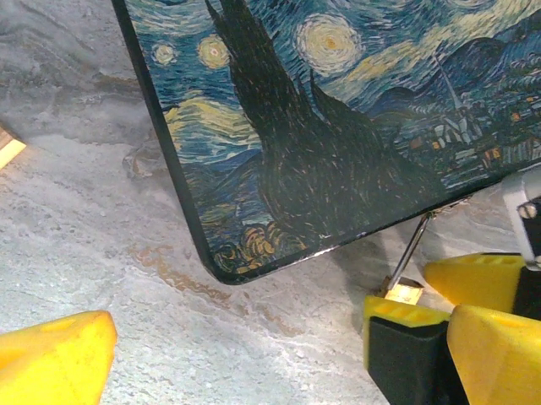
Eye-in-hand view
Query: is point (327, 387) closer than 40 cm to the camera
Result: yes
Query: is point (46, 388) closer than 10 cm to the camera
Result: yes
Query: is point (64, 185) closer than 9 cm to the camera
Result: no
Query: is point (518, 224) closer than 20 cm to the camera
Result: yes
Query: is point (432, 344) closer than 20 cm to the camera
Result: yes
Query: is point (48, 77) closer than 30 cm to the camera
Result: yes
